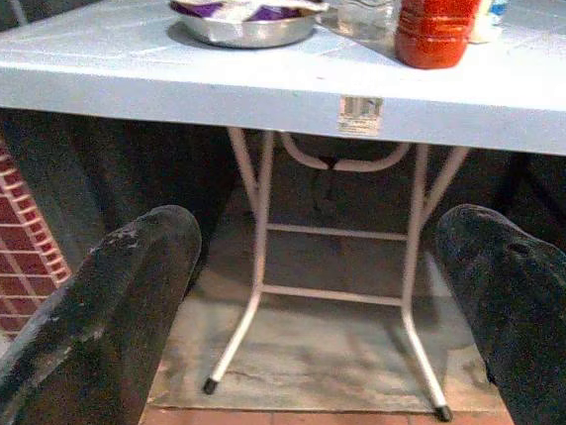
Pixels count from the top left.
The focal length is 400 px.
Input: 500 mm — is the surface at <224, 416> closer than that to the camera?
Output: Nope.
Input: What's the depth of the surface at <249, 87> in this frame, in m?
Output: It's roughly 0.32 m from the lens.
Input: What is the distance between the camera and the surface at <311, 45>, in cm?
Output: The depth is 41 cm.
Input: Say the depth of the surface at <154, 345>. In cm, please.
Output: About 8 cm.
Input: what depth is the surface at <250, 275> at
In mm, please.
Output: Somewhere near 1108 mm.
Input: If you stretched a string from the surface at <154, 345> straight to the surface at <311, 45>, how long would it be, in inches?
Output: Roughly 15 in in a straight line.
